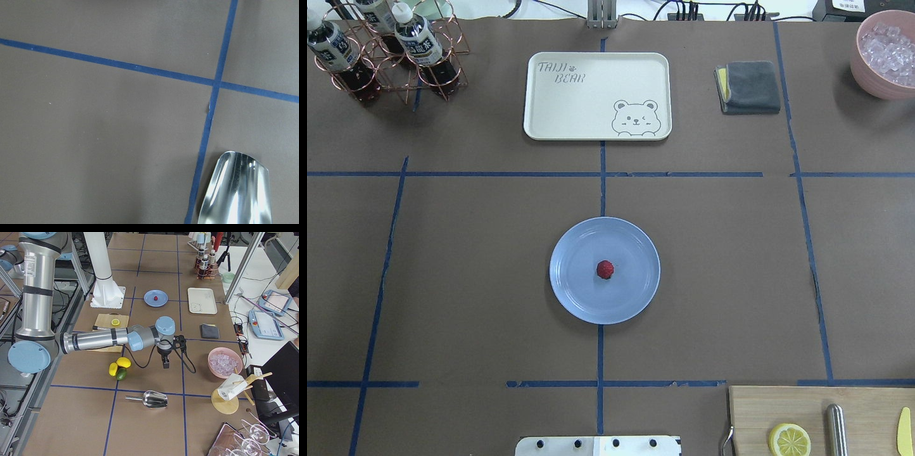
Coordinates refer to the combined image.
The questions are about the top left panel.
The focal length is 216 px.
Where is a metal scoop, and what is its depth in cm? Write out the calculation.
Position in the image: (236, 191)
Opposite edges: (207, 187), (269, 187)
Size in the image = 269 - 207 = 62 px
True size ≈ 8.7 cm
Distance = focal length * true size / size in the image = 216 * 8.7 / 62 = 30.3 cm
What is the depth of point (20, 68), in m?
0.334
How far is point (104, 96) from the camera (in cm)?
32.9
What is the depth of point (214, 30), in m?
0.324
